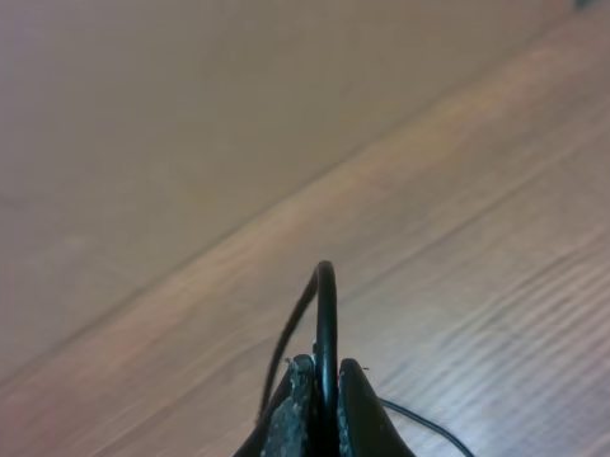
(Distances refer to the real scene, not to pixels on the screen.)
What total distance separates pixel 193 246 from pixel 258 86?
0.216 meters

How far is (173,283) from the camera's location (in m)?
0.523

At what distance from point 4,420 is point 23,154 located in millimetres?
338

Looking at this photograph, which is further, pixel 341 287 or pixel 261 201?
pixel 261 201

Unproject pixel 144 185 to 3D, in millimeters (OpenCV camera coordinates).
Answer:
(-167, -45, 443)

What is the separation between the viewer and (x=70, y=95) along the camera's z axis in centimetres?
36.0

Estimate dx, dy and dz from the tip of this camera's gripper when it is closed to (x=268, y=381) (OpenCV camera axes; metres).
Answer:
(-0.041, 0.113, 0.304)

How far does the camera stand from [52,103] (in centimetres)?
35.8

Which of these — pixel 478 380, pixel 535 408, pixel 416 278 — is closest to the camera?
pixel 535 408

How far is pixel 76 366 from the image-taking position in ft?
1.682

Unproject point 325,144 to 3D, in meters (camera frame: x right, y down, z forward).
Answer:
(0.026, -0.102, 0.499)

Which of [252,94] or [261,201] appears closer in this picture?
[252,94]

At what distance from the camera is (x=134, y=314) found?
0.521m

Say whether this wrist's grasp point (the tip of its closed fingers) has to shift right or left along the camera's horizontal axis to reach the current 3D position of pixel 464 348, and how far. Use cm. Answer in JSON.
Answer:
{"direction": "right", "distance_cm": 12.9}

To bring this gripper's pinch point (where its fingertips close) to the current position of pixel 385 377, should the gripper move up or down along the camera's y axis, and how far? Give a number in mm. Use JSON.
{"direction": "down", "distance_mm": 96}

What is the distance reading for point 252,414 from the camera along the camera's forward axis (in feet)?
1.271

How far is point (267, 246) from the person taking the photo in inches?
19.43

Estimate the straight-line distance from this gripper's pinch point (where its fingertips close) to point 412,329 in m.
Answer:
0.294

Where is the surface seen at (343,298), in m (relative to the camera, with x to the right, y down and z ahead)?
(0.040, 0.071, 0.414)

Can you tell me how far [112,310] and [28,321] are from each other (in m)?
0.086

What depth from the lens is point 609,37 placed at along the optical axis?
18.06 inches

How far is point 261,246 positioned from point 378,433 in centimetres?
44.2

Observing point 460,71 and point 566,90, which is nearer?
point 566,90

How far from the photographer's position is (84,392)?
48.4 centimetres

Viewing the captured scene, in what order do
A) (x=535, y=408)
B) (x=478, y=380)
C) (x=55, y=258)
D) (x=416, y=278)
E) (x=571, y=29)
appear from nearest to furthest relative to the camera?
(x=535, y=408) < (x=478, y=380) < (x=416, y=278) < (x=55, y=258) < (x=571, y=29)

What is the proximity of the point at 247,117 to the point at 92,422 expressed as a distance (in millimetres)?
365

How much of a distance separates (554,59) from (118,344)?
626 mm
